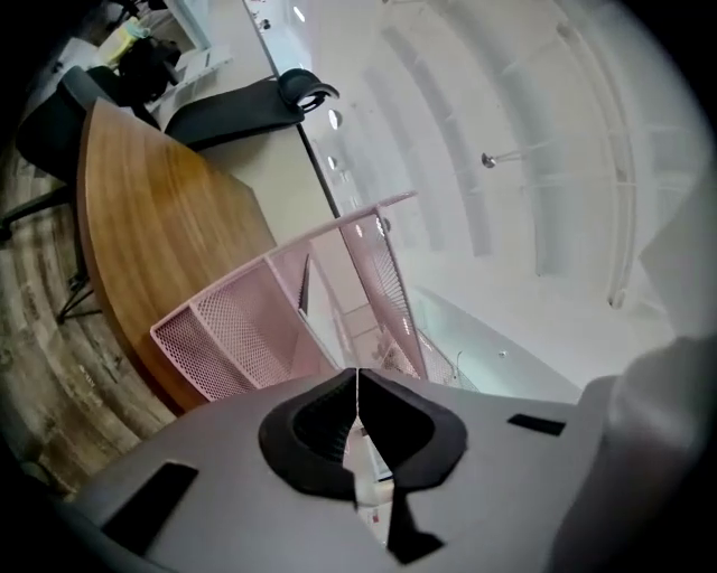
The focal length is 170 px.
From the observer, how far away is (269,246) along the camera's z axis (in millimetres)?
533

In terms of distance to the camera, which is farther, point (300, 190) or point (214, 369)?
point (300, 190)

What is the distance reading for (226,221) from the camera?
12.50 inches

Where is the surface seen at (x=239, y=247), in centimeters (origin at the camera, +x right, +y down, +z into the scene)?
(-28.0, -8.8, 34.1)

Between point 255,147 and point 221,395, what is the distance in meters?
0.798

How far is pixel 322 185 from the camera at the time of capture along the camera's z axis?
2.002 ft

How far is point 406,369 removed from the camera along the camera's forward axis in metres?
0.481

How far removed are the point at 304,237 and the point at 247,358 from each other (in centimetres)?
12.7

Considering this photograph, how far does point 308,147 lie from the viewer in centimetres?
56.4

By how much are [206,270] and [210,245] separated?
0.183 ft

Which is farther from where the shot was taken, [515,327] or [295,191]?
[515,327]

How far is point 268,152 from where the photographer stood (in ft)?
1.683

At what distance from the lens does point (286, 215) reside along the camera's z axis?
1.975 ft

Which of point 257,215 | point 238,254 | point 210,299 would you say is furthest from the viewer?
point 257,215

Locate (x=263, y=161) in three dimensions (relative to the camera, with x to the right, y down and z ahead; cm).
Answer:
(-37.3, -48.3, 52.0)

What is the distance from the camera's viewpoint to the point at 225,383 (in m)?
0.165

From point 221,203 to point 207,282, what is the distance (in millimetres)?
230

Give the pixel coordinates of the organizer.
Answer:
(242, 326)
